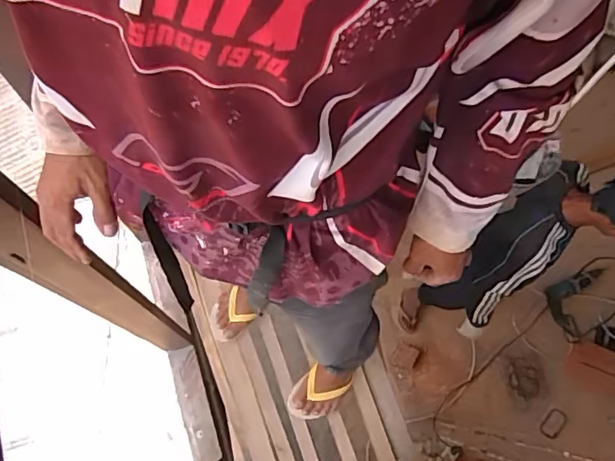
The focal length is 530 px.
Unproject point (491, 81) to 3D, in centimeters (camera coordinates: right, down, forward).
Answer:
(13.8, -11.1, 42.0)

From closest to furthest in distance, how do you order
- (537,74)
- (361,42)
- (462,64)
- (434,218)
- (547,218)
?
(361,42)
(462,64)
(537,74)
(434,218)
(547,218)

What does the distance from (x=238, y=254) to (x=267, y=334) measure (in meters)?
0.892

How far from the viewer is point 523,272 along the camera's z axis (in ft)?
6.178

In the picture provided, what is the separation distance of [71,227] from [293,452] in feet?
3.137

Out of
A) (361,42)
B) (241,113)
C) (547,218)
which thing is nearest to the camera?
(361,42)

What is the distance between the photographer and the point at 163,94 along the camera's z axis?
28.4cm

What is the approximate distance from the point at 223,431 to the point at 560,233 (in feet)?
5.655

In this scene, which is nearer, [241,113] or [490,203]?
[241,113]

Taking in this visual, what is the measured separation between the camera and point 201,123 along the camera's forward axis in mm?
306

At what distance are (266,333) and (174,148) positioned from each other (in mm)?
1112

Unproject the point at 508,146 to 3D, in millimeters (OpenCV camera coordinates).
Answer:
(165, -68, 461)

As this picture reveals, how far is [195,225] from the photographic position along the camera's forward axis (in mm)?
515

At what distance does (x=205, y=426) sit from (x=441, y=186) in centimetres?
228.9

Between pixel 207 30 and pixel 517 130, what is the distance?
0.302 meters

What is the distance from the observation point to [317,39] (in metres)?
0.229

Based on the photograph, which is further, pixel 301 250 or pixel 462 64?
pixel 301 250

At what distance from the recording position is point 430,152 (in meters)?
0.548

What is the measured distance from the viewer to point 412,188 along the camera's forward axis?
0.545m

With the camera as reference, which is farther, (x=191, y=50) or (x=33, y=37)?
(x=33, y=37)

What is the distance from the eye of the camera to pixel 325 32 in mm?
226

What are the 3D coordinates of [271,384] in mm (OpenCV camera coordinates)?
(-95, 400, 1348)

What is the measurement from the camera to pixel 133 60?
0.852 ft
